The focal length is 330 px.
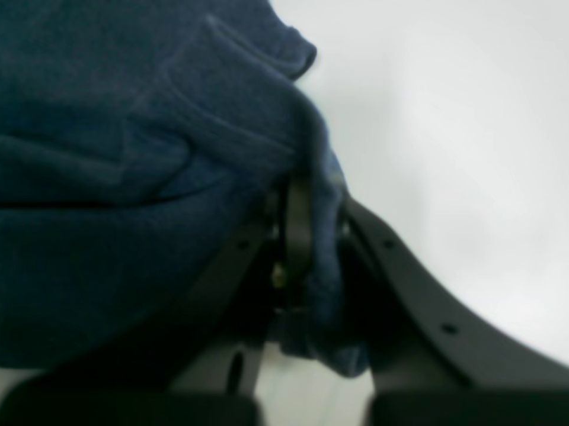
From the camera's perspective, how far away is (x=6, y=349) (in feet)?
0.469

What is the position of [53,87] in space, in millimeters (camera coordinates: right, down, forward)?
(-89, -49, 134)

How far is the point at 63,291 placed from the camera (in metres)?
0.137

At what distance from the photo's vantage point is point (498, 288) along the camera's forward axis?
148mm

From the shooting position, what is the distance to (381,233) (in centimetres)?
8.5

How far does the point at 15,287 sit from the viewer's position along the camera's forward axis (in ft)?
0.450

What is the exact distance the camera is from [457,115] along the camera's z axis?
0.152 meters

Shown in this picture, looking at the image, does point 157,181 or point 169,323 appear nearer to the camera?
point 169,323

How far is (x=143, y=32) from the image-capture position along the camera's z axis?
5.21 inches

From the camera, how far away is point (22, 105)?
0.135 m

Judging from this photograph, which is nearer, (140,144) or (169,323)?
(169,323)

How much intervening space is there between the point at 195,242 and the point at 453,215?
0.119 meters

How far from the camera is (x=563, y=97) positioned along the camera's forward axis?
14.6 cm

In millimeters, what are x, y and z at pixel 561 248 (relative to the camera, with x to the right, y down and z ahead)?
(135, 17, 145)

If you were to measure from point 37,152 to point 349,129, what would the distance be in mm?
129

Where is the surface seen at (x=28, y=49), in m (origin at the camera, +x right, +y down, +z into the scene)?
(-0.099, -0.064, 0.136)

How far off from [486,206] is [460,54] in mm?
76

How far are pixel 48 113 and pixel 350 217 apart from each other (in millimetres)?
124

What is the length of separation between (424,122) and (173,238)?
126 mm

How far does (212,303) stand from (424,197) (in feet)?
0.404
